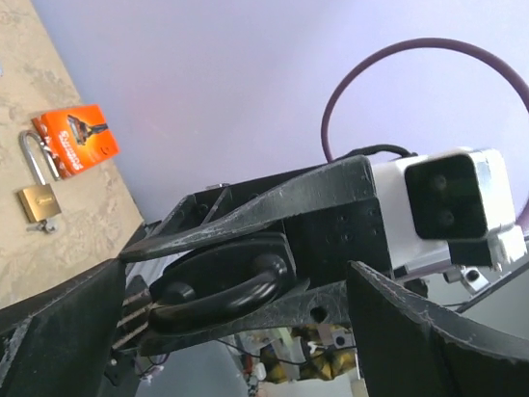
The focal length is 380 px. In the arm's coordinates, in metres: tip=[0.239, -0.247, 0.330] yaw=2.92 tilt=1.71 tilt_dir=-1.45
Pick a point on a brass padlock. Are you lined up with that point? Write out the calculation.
Brass padlock: pixel (39, 202)
Spot straight below the gripper: (234, 265)
Error right in the image ≈ 0.021 m, ignoring height (the point only appears left of the landing spot because of the viewpoint)
Error up in the image ≈ 0.324 m
Image right, in the arm's axes = (cos(yaw), sin(yaw)) = (cos(2.92), sin(2.92)) = (-0.976, 0.220)
Image up, in the arm's axes = (-sin(yaw), cos(yaw)) = (-0.220, -0.976)
Move = error right × image right + error up × image up = 0.021 × (-0.976, 0.220) + 0.324 × (-0.220, -0.976) = (-0.092, -0.312) m
New position = tip + move = (0.239, -0.247) + (-0.092, -0.312) = (0.147, -0.559) m
Distance to move = √((-0.092)² + (-0.312)²) = 0.325 m
Lined up (within 0.02 m)? 0.325 ≥ 0.02, so no
